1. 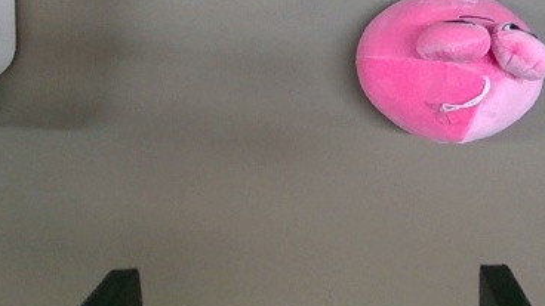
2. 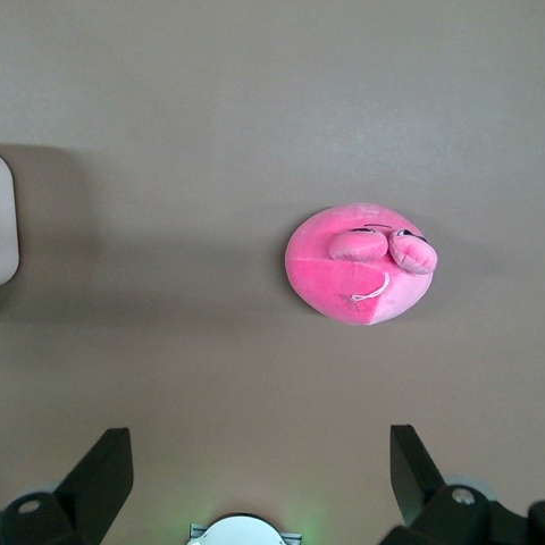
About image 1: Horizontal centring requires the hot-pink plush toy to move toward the left.
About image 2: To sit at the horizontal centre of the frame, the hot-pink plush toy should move left.
